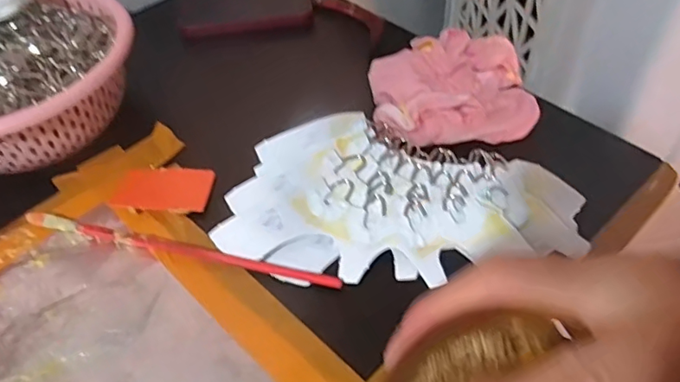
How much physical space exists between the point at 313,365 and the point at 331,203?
0.419ft

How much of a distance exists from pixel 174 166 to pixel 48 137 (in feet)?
0.341

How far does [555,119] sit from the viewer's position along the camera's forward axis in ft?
1.676

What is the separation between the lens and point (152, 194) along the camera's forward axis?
0.452m

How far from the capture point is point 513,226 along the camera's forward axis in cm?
39.8

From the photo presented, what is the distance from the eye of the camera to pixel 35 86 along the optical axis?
1.454 ft

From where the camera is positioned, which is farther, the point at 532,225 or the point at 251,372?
the point at 532,225

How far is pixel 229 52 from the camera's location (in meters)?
0.633

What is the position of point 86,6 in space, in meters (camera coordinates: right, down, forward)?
(-0.253, -0.184, 0.531)

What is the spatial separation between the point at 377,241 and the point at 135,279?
0.600 feet

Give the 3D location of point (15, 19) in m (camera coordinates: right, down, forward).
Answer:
(-0.292, -0.154, 0.479)

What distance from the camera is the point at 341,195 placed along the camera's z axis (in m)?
0.427

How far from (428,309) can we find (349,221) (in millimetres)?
233

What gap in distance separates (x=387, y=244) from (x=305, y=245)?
62 millimetres

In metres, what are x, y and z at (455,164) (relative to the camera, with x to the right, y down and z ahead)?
(0.097, -0.022, 0.446)

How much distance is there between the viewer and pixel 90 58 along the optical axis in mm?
486

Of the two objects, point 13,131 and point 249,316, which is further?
point 13,131

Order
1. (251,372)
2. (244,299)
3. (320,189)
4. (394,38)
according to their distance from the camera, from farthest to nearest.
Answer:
(394,38), (320,189), (244,299), (251,372)

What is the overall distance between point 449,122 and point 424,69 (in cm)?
5.8

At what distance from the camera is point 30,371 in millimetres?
348

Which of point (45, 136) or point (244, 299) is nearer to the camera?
point (244, 299)

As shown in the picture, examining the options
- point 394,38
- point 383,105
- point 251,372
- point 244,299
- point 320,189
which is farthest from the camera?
point 394,38

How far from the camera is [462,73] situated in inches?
19.11
